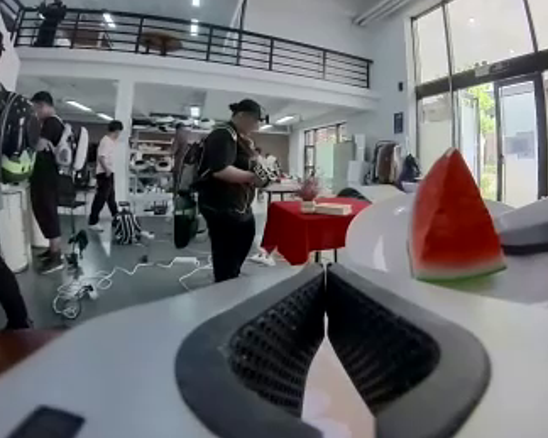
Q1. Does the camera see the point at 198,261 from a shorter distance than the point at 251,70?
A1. yes

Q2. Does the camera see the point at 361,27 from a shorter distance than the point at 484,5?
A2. no

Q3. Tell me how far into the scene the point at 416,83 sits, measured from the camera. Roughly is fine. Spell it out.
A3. fourteen feet

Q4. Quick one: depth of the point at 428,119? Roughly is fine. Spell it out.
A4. fourteen feet

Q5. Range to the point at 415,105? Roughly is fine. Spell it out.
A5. fourteen feet

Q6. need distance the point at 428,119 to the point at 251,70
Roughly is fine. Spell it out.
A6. twelve feet

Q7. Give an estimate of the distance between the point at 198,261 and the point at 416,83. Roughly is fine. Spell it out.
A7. seventeen feet

